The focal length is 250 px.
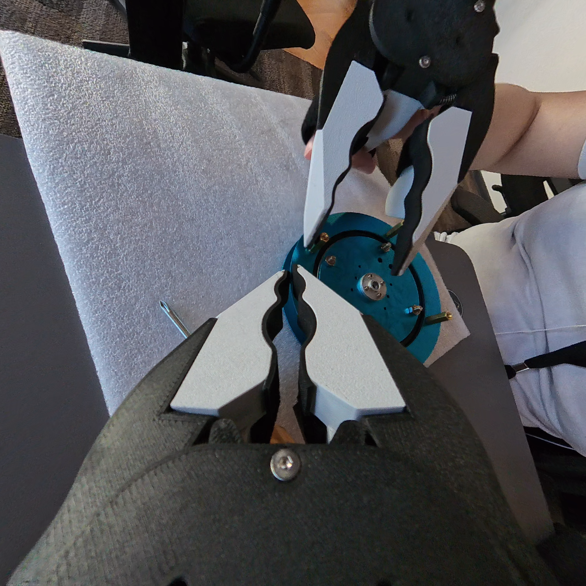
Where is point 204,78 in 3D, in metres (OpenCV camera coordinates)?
(-0.074, -0.179, 0.205)

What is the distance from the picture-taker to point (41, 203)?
0.418 feet

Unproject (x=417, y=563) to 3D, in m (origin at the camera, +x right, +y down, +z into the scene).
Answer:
(0.019, 0.042, 0.038)

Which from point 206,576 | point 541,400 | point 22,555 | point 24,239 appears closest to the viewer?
point 206,576

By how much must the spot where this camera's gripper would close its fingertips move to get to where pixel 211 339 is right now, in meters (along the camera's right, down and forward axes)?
(-0.028, 0.031, -0.067)

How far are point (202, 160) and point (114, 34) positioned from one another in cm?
140.5

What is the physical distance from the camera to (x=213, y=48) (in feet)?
2.168

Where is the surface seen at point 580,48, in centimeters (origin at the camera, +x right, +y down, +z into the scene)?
(193.0, -164.5, 165.1)

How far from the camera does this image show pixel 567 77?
1.698 m

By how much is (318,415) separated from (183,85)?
24.9 cm

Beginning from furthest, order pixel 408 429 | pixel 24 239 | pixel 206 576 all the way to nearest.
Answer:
pixel 24 239 > pixel 408 429 > pixel 206 576

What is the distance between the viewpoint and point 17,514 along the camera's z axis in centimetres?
9.4

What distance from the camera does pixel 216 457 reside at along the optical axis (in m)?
0.051

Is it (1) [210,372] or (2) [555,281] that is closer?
(1) [210,372]

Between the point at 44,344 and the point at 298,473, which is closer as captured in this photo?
the point at 298,473

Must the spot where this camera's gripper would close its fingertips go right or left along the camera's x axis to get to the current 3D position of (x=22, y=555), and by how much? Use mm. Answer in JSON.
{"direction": "left", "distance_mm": 100}

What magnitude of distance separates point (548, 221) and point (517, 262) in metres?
0.058

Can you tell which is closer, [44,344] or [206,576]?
[206,576]

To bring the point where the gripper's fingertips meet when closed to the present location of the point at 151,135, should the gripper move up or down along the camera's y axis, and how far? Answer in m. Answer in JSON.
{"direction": "up", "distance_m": 0.090}

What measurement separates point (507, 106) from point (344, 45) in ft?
0.888

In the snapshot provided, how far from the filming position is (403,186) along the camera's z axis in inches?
7.00

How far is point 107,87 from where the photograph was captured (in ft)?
0.532

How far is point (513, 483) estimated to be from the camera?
213 mm

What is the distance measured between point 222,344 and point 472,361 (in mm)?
258

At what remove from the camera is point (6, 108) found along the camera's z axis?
0.744m

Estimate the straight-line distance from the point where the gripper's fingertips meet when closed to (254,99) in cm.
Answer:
17.7

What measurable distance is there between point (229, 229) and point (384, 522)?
16.1 centimetres
